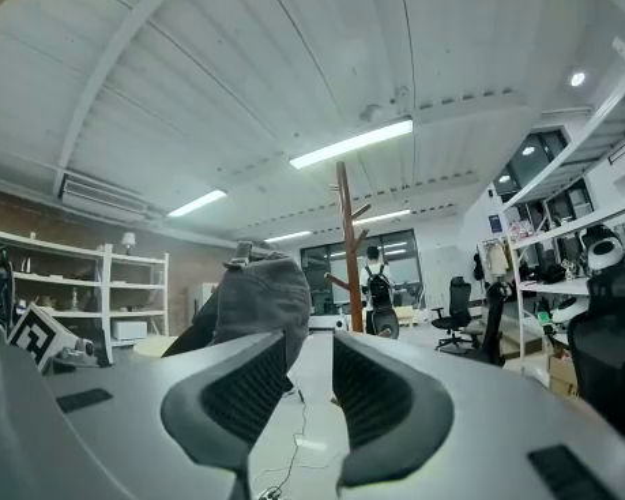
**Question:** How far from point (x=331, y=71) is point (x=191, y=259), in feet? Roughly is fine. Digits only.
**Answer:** 15

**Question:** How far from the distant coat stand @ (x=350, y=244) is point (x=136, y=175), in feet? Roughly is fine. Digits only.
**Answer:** 11

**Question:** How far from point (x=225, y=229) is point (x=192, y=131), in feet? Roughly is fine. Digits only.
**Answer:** 12

